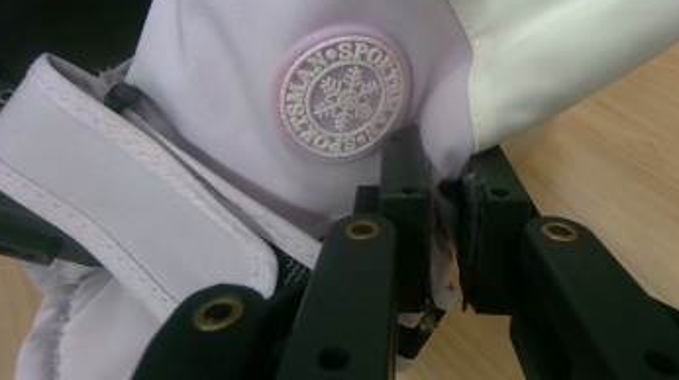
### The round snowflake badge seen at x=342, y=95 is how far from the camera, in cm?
8.8

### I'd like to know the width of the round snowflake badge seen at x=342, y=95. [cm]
2.8

